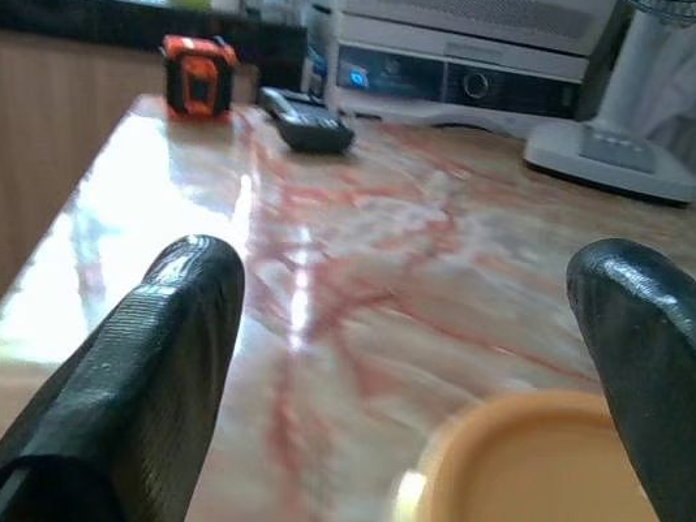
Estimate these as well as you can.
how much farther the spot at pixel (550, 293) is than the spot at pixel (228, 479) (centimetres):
18.0
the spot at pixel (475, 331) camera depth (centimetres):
33.6
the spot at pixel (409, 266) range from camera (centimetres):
40.1
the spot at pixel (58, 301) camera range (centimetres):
29.5
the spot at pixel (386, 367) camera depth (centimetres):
29.2
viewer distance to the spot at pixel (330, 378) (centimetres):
27.8
